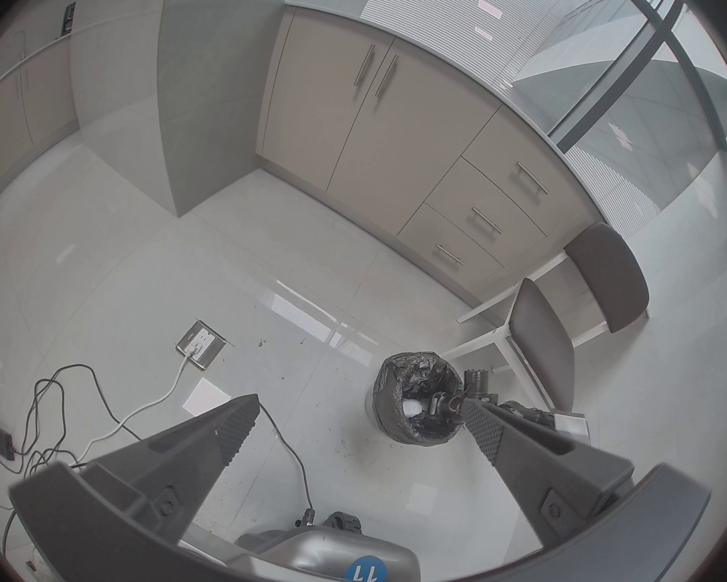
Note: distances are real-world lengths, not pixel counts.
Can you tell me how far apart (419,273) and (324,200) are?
604 mm

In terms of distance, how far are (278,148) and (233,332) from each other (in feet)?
2.617

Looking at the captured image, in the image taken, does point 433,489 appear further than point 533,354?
Yes

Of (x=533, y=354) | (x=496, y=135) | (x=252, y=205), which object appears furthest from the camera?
(x=252, y=205)

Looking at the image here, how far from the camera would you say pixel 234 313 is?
25.11 inches

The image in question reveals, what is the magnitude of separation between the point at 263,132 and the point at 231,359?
0.932 meters

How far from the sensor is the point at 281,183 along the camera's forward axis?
1008 millimetres

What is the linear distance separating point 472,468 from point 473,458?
4.4 cm

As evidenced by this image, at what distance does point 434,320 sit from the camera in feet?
3.260

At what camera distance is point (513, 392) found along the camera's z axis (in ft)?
3.302

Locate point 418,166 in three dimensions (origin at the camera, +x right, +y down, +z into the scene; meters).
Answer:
(0.200, -0.446, 0.714)

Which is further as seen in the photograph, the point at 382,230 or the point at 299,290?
the point at 382,230

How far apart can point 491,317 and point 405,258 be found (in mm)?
600

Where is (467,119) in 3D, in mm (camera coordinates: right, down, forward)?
(326, -529, 536)

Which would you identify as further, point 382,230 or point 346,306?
point 382,230

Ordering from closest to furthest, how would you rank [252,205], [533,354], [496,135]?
1. [533,354]
2. [496,135]
3. [252,205]

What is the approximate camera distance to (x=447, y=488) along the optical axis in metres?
0.629

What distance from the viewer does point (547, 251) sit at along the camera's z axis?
716 mm

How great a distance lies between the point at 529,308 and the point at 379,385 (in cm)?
49.3

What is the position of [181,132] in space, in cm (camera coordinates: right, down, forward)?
(-56.5, -50.2, 46.1)

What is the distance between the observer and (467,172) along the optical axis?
0.660 meters

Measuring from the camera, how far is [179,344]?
51.5 centimetres

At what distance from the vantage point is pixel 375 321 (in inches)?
33.69
